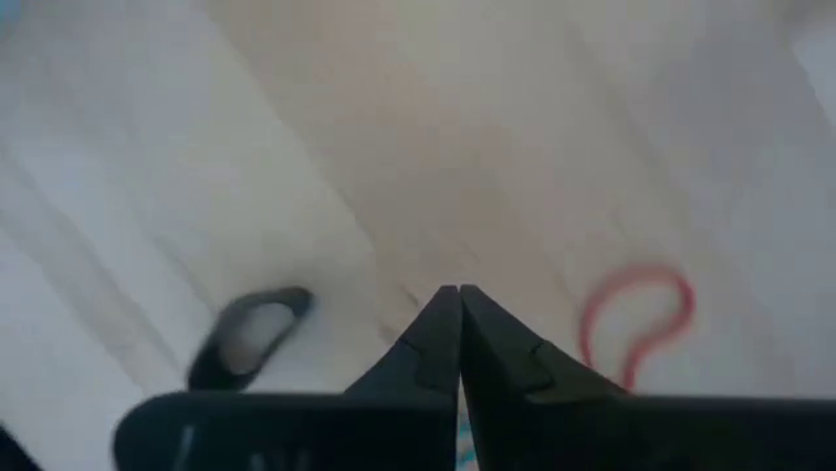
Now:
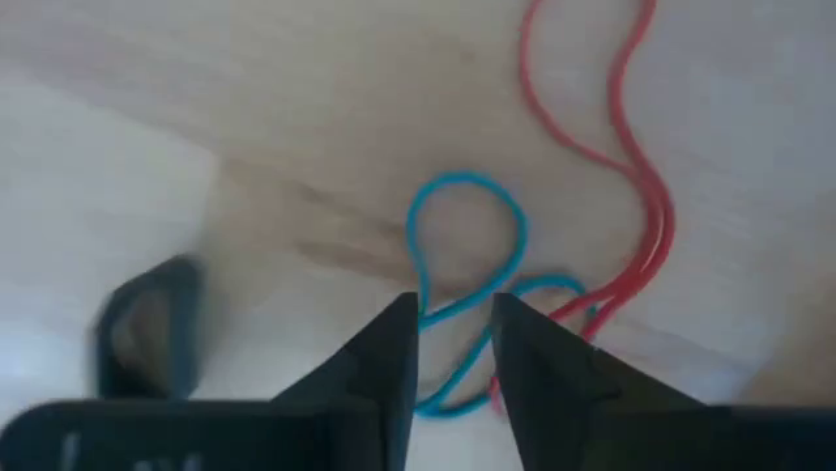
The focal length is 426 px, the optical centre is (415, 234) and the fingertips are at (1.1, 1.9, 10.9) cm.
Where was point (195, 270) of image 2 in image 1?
[310, 301]
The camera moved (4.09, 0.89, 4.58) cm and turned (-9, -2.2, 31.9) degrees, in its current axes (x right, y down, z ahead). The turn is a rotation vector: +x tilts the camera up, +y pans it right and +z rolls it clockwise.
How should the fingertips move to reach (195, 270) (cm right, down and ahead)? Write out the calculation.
Same point in image 1: (310, 301)
Lens distortion: small
Without the rotation = (310, 301) rotated by (9, 2.2, -31.9) degrees = (360, 276)
Parallax in x = 360 - 195 = 165 px
Pixels from centre = 360 - 415 = -55 px
Depth = (focal length · move right - pixels from centre · move ahead) / parallax = (426 · 4.09 - (-55) · 4.58) / 165 = (1742.34 - (-251.9)) / 165 = 1994.24 / 165 = 12.1 cm
Right of the camera = (x - centre x) · depth / focal length = (195 - 415) · 12.1 / 426 = -6.2 cm
Down from the camera = (y - centre y) · depth / focal length = (270 - 234) · 12.1 / 426 = 1.0 cm
Offset = (right, down, depth) - fingertips = (-6.2, 1.0, 12.1) - (1.1, 1.9, 10.9) = (-7.3, -0.9, 1.2) cm
Would closing now pinch that exact spot? no
